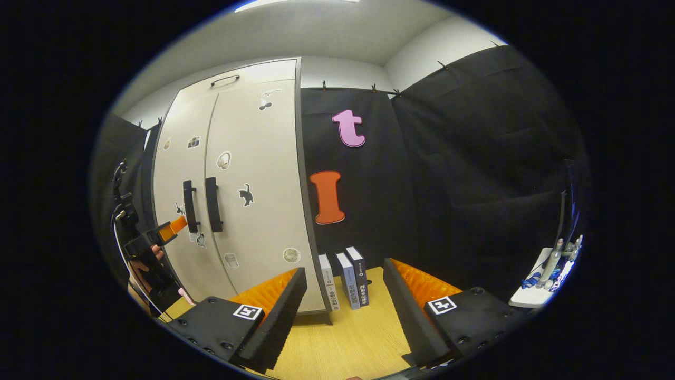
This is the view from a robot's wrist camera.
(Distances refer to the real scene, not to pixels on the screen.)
Straight-line distance, the spot at pixel x=433, y=297 to the spot at pixel x=317, y=230: ninety-one centimetres.
The spot at pixel x=317, y=230 sits ninety-five centimetres from the camera.
Seen from the camera, the spot at pixel x=362, y=293 lies at a depth of fifty-four centimetres.
The spot at pixel x=299, y=148 is at a depth of thirty-nine centimetres.
Between the spot at pixel x=408, y=230 and the spot at pixel x=294, y=155, the greater distance from the camera belongs to the spot at pixel x=408, y=230.
The distance from the camera to the spot at pixel x=212, y=283 comes out to thirty-two centimetres.
The spot at pixel x=433, y=297 lies at roughly seven centimetres from the camera.
The direct distance between the spot at pixel x=362, y=293 and the spot at pixel x=294, y=155 works out to fifty-nine centimetres.
